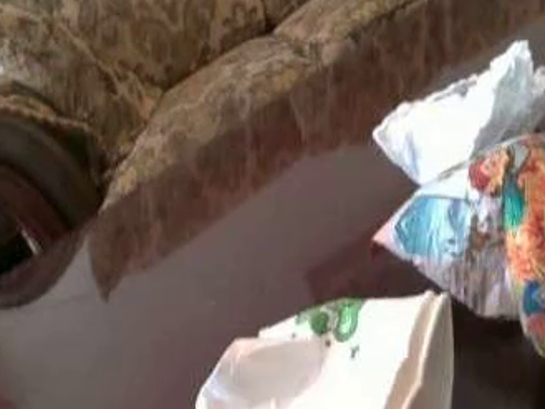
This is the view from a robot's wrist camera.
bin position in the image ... not in view
depth reading for the point at 267,40 ... 1.449 m
farther from camera (the point at 501,219 vs the point at 60,42) ... the point at 60,42
the crumpled white paper scrap @ 338,408 distance to camera ... 0.195 m
